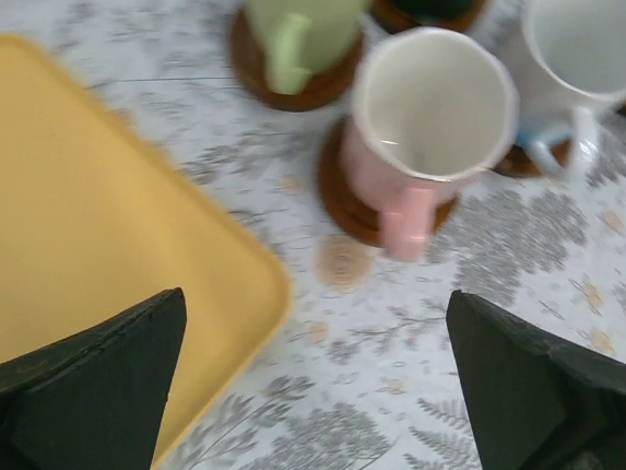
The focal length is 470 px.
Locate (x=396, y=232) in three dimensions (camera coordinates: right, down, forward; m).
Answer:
(0.043, -0.001, 0.243)

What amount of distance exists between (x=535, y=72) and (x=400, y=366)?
20.8 cm

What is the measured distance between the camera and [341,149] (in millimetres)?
349

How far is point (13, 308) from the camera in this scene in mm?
320

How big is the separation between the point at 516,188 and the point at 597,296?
0.100 metres

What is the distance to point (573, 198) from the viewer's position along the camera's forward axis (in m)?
0.359

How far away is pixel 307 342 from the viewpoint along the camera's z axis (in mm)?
326

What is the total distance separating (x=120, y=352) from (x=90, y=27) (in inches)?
13.91

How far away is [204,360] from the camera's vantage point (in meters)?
0.319

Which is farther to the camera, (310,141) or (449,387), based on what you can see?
(310,141)

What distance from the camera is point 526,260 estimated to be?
34.6 centimetres

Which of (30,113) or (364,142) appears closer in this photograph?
(364,142)

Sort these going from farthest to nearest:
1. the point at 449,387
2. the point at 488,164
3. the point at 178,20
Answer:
1. the point at 178,20
2. the point at 449,387
3. the point at 488,164

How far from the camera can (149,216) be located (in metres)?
0.339

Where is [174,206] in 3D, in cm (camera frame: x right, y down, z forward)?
(-10.0, -2.1, 34.1)

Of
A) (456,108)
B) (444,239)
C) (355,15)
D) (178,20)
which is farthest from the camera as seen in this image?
(178,20)

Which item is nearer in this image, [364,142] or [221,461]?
[364,142]

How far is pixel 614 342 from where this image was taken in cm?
33.6

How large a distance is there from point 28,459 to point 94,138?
32.1cm

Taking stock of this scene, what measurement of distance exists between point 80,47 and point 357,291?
283mm

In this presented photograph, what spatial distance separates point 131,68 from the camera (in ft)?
1.198

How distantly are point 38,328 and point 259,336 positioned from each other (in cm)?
14.9

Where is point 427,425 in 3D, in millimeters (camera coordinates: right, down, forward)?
(79, 131, 317)
